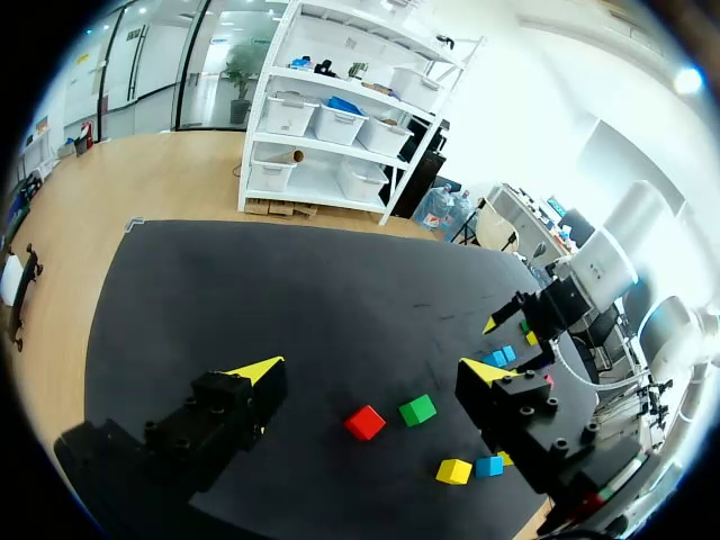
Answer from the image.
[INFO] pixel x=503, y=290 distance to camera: 0.59 m
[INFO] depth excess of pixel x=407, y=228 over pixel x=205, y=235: 1.71 m
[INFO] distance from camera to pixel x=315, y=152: 1.68 m
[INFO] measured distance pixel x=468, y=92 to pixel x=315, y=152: 1.70 m
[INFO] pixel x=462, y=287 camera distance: 0.50 m
